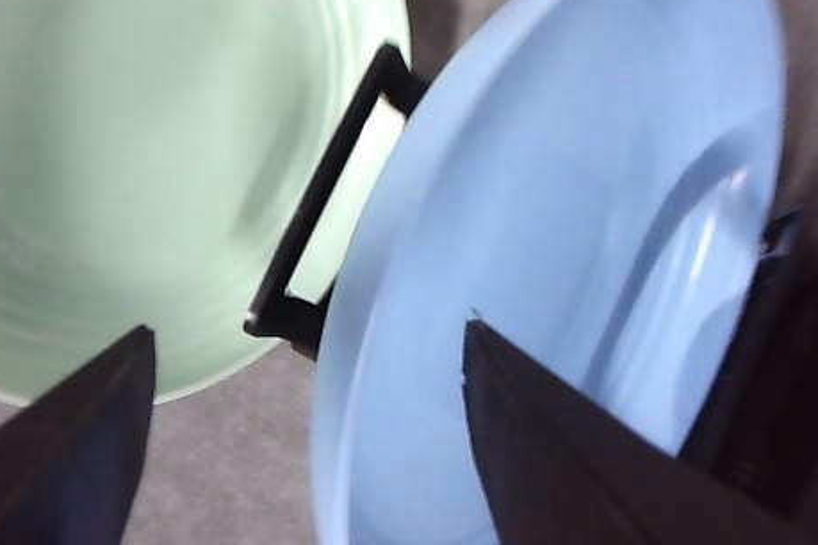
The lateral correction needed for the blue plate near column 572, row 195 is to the right.
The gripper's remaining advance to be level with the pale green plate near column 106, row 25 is 16 cm.
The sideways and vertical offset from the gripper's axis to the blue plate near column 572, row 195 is 8 cm right and 3 cm down.
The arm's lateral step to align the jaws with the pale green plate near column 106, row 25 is 7 cm left.
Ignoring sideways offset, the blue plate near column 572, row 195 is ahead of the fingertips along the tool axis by 12 cm.
